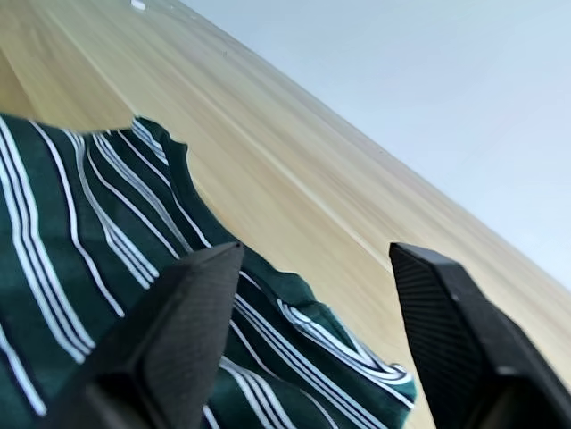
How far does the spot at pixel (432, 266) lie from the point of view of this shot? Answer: 69 mm
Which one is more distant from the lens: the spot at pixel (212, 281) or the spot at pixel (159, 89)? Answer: The spot at pixel (159, 89)
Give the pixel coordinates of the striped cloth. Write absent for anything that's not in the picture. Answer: (81, 224)
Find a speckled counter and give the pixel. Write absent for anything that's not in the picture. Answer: absent
